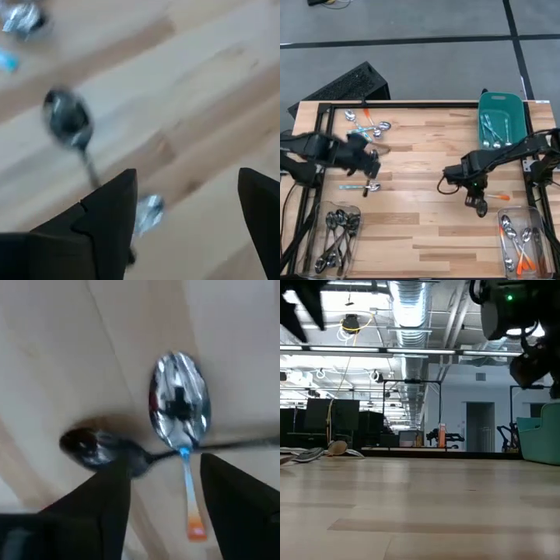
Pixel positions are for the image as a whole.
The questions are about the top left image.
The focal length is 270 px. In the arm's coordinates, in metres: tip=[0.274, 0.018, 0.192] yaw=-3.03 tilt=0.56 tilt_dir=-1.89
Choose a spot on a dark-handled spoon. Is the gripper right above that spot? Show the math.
Dark-handled spoon: at (72, 126)
Going straight down, the gripper lands at: (130, 177)
Offset right in the image ≈ -0.062 m
Offset up in the image ≈ 0.052 m
Image right, in the arm's axes = (cos(yaw), sin(yaw)) = (cos(-3.03), sin(-3.03)) = (-0.994, -0.111)
Image up, in the arm's axes = (-sin(yaw), cos(yaw)) = (0.111, -0.994)
Move = offset right · image right + offset up · image up = -0.062 · (-0.994, -0.111) + 0.052 · (0.111, -0.994) = (0.067, -0.045) m
Target = tip + move = (0.274, 0.018) + (0.067, -0.045) = (0.341, -0.027) m
Distance to move = √(0.067² + (-0.045)²) = 0.081 m
Lined up (within 0.02 m)? 0.081 ≥ 0.02, so no
